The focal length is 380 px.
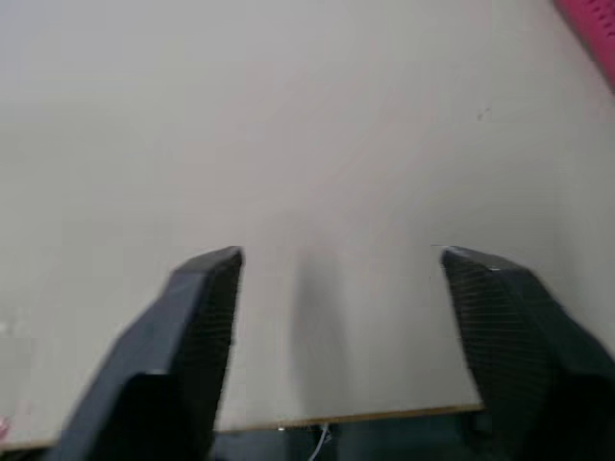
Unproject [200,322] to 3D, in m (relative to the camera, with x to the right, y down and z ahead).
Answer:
(-0.019, 0.017, 0.067)

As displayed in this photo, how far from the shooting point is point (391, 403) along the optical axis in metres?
0.12

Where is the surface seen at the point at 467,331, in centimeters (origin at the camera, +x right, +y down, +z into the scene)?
(3.7, 2.5, 8.9)

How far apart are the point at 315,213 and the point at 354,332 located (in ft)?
0.15

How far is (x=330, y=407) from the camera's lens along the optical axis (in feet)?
0.40

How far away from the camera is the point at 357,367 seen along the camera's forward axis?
0.402ft

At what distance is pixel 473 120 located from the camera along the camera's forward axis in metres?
0.16

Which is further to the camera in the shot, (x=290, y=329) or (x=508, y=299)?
(x=290, y=329)

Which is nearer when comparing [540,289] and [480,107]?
[540,289]

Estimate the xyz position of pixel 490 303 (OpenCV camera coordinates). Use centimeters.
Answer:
(3.7, 1.5, 7.6)

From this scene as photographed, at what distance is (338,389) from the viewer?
0.12 metres

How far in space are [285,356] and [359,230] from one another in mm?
52

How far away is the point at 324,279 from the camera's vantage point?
0.13 meters

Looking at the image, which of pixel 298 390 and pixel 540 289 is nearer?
pixel 540 289

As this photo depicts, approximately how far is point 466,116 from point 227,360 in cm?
13.6

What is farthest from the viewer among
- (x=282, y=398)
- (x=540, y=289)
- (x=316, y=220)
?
(x=316, y=220)

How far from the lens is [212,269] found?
0.250 feet

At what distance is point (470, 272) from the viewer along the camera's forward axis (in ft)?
0.28

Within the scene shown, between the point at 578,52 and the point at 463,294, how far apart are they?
0.472ft

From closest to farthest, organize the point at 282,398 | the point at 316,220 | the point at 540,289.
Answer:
the point at 540,289
the point at 282,398
the point at 316,220

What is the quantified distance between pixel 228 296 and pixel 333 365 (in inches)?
2.19

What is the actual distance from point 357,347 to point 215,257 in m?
0.06

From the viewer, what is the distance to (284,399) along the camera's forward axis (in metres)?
0.12
